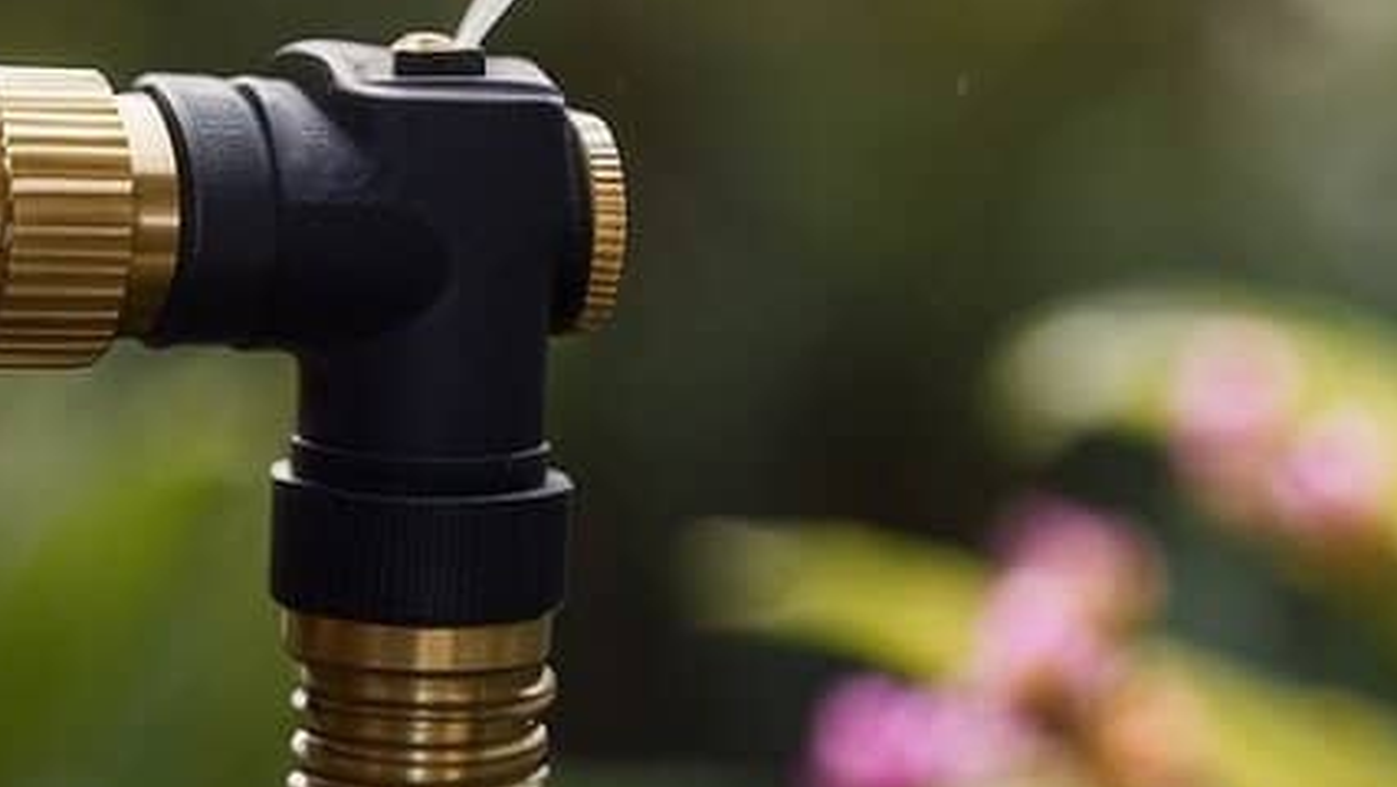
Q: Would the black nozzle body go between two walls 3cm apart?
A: no
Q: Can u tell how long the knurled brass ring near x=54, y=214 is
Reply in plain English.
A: Looks like 3.3cm.
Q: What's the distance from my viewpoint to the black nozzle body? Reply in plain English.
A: I'd estimate 51.8cm.
